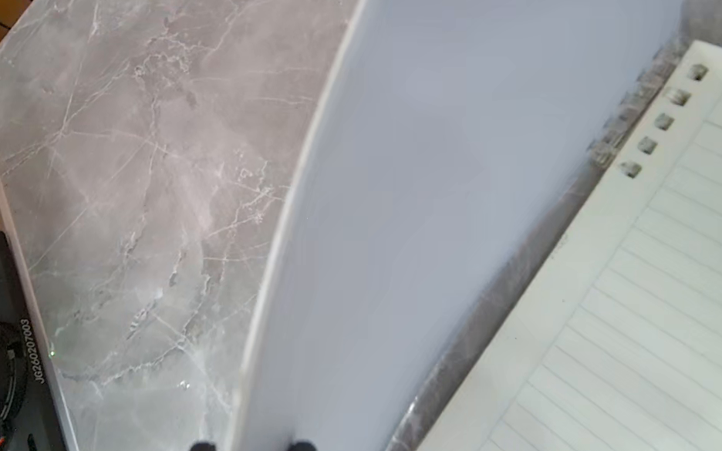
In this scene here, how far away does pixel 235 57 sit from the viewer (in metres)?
0.301

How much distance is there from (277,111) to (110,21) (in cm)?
17.0

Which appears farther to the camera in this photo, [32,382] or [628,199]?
[32,382]

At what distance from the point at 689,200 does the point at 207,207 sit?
0.217 meters

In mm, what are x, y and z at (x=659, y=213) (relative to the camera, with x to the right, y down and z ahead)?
(105, -6, 217)

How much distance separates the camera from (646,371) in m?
0.211

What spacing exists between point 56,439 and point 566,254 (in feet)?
0.954

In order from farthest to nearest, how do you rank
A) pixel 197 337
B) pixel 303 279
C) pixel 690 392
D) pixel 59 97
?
pixel 59 97 → pixel 197 337 → pixel 690 392 → pixel 303 279

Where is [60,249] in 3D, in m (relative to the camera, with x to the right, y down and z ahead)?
(-0.206, 0.016, 0.324)

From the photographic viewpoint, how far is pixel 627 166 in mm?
223

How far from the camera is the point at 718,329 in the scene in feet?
0.679

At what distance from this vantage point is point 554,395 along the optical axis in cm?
21.8

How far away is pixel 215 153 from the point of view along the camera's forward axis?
0.293 m

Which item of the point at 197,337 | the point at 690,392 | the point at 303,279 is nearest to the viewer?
the point at 303,279

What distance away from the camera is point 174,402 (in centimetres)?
27.5

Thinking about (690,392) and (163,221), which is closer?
(690,392)

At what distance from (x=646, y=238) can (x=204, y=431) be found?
213 mm

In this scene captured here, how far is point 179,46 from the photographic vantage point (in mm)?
319

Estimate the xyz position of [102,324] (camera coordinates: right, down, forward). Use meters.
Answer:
(-0.160, 0.058, 0.301)

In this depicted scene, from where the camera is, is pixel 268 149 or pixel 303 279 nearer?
pixel 303 279

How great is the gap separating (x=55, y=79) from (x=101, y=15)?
0.059 m

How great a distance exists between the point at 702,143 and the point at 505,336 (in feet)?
0.315

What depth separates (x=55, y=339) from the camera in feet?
1.025
